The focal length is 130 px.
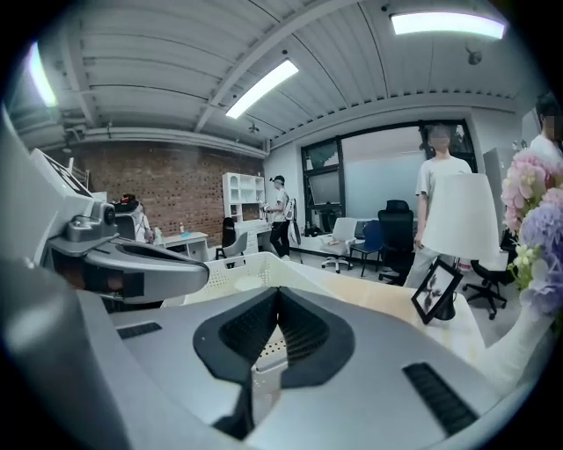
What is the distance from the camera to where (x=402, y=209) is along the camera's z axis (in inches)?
53.99

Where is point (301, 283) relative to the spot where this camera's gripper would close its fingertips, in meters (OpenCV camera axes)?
(0.053, 0.088, 0.186)

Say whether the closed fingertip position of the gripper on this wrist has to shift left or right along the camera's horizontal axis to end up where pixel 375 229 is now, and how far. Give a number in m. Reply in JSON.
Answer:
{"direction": "right", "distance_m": 1.518}

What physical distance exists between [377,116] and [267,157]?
275.3cm

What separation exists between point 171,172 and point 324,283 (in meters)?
2.958

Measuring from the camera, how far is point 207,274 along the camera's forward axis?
115 mm

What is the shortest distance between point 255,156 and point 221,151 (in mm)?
954

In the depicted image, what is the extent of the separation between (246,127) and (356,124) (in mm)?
2219

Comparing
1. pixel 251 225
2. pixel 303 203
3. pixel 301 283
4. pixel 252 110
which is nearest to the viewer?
pixel 301 283

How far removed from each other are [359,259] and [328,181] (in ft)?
5.755

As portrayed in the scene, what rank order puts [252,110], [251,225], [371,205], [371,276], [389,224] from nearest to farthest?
[389,224] < [371,276] < [252,110] < [371,205] < [251,225]

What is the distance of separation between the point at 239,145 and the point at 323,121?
183.1cm

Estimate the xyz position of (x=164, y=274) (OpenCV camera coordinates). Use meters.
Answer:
(-0.090, 0.039, 0.078)

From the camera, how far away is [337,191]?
2712 millimetres

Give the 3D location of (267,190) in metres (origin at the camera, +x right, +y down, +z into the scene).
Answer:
(-0.374, -0.886, 3.523)

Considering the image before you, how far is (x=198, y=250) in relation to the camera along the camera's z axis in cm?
224.7

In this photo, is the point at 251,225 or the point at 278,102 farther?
the point at 251,225

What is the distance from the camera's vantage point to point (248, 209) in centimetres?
325.7

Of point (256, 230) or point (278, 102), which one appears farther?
point (256, 230)

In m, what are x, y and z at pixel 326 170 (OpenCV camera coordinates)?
(0.992, -1.149, 2.741)

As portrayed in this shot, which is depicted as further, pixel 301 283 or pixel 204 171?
pixel 204 171

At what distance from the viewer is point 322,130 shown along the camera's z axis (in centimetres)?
234.2

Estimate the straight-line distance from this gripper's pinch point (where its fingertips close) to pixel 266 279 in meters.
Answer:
0.395

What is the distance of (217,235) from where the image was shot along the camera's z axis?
2771 mm

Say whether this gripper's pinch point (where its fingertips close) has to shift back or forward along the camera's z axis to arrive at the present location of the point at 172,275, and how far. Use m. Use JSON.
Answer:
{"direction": "back", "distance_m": 0.023}

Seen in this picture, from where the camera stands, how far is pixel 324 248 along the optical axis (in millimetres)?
2204

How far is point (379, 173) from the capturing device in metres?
2.077
